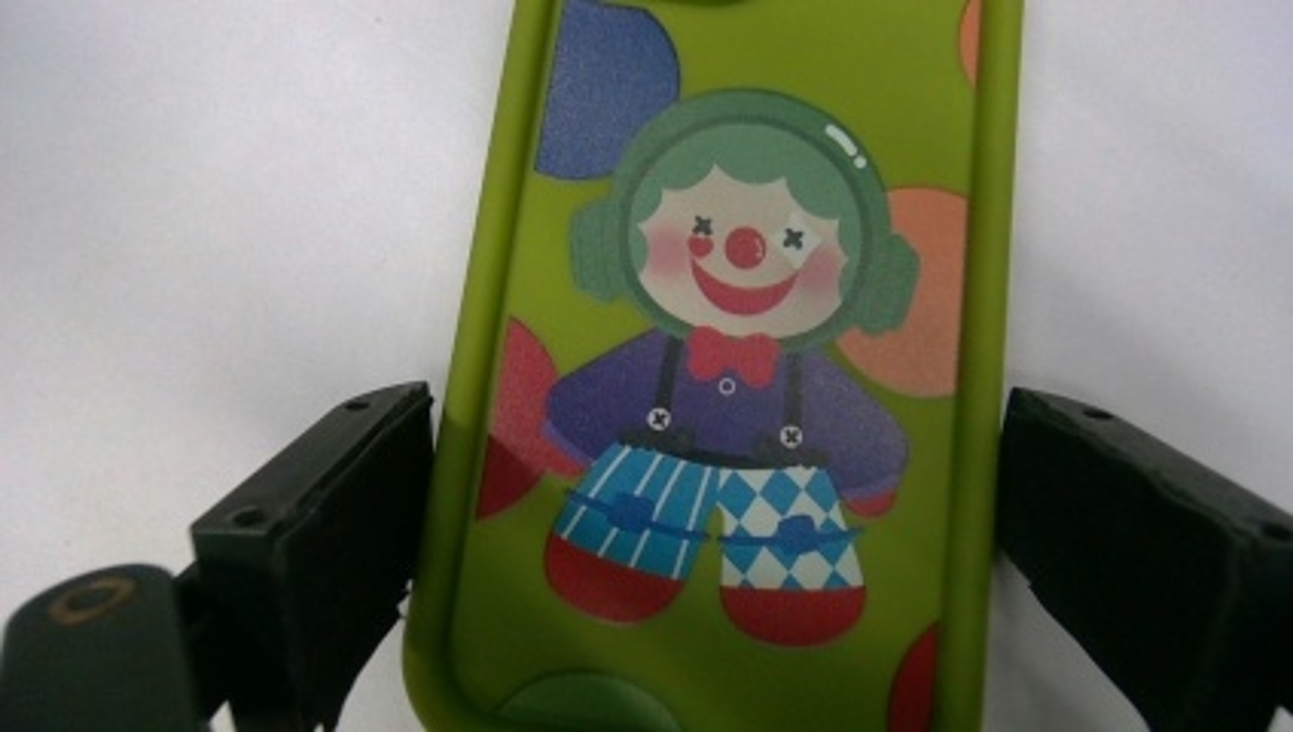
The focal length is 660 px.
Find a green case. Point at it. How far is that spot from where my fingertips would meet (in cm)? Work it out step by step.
Where the fingertips would meet: pixel (699, 417), depth ≈ 11.2 cm
Green case: pixel (705, 553), depth ≈ 7.8 cm
Forward = object depth - fingertip depth = 7.8 - 11.2 = -3.4 cm
Right of the fingertips ≈ -0.2 cm
Down from the fingertips ≈ 1.4 cm
Total distance = sqrt(forward^2 + right^2 + down^2) = sqrt((-3.4)^2 + (-0.2)^2 + 1.4^2) = 3.7 cm
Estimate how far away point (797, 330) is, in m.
0.082
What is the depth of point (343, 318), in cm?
10.4
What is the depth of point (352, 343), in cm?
10.3
